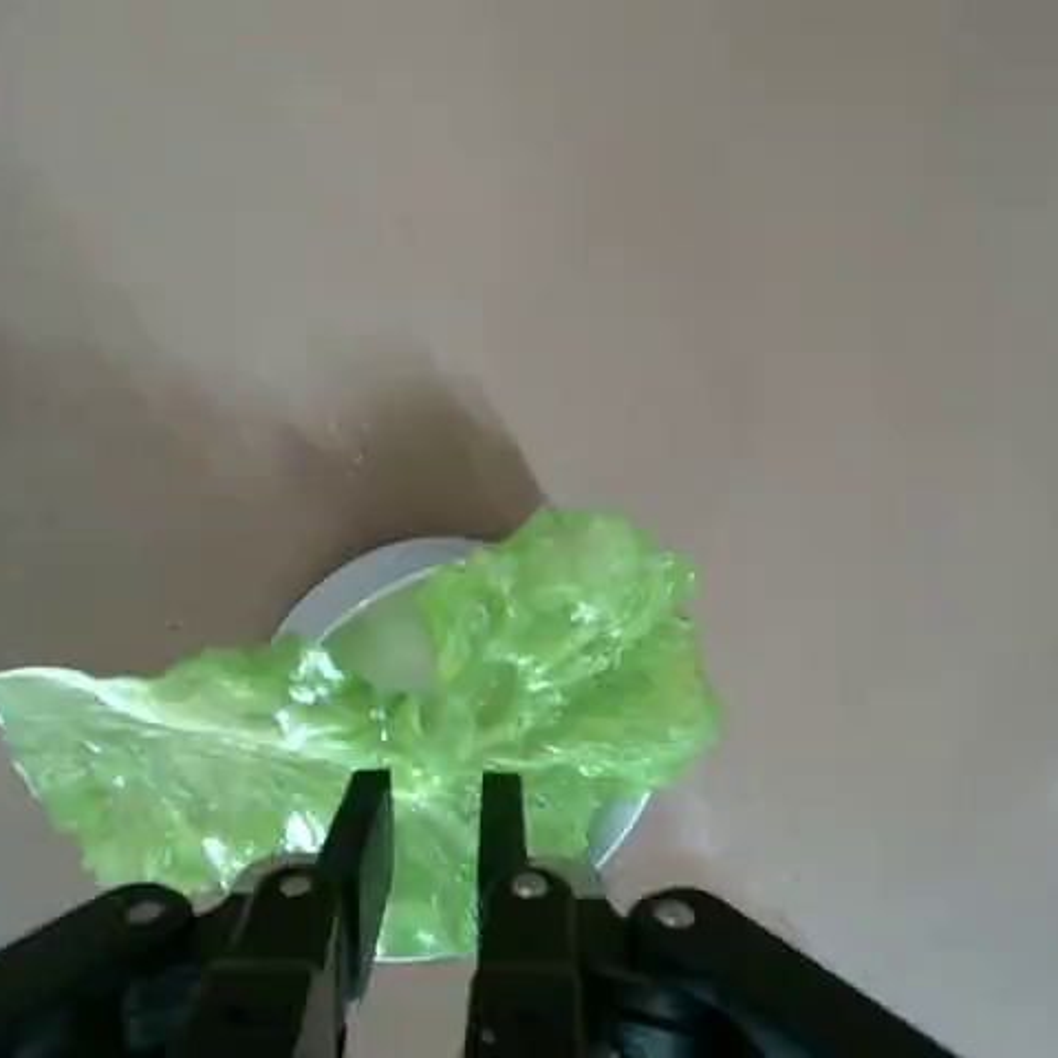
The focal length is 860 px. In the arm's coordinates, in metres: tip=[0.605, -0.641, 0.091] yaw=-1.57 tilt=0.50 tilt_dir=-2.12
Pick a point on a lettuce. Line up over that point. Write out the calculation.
Lettuce: at (439, 704)
Spot straight below the gripper: (426, 794)
Offset right in the image ≈ 0.006 m
Offset up in the image ≈ 0.014 m
Image right, in the arm's axes = (cos(yaw), sin(yaw)) = (cos(-1.57), sin(-1.57)) = (0.001, -1.000)
Image up, in the arm's axes = (-sin(yaw), cos(yaw)) = (1.000, 0.001)
Move = offset right × image right + offset up × image up = 0.006 × (0.001, -1.000) + 0.014 × (1.000, 0.001) = (0.014, -0.006) m
New position = tip + move = (0.605, -0.641) + (0.014, -0.006) = (0.619, -0.647) m
Length of the move = √(0.014² + (-0.006)²) = 0.015 m
Lined up before moving (within 0.02 m)? 0.015 < 0.02, so yes
